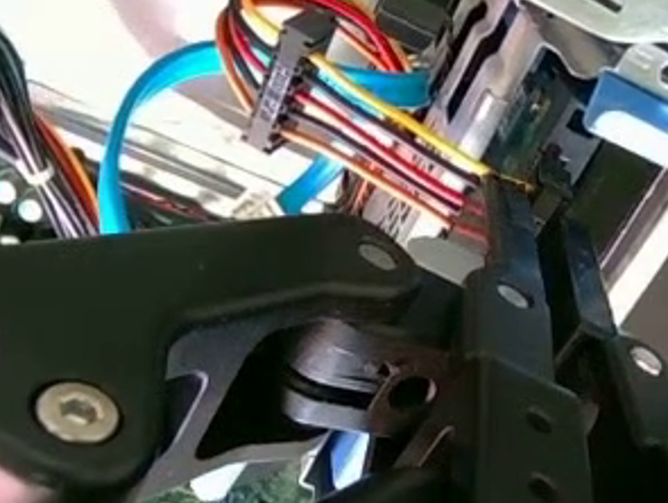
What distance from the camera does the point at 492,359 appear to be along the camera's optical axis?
99 millimetres

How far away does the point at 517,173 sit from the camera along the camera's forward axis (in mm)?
159

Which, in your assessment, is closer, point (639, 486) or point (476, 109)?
point (639, 486)

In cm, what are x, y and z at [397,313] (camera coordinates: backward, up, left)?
(-11.1, -0.8, -0.8)

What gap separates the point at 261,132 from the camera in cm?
16.2

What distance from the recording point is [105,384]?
78 mm

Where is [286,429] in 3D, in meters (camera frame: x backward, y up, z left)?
(-0.114, -0.022, 0.006)

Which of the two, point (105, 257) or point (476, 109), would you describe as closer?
point (105, 257)

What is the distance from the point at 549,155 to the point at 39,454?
0.110 m

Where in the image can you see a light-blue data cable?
(114,166)

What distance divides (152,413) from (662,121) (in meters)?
0.102

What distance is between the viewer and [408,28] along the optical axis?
0.427 ft

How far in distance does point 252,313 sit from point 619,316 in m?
0.096

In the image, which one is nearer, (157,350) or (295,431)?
(157,350)

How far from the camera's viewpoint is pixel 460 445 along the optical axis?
0.087 metres

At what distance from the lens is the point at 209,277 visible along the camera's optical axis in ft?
0.313

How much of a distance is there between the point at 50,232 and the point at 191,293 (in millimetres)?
245

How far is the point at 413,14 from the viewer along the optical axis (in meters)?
0.129
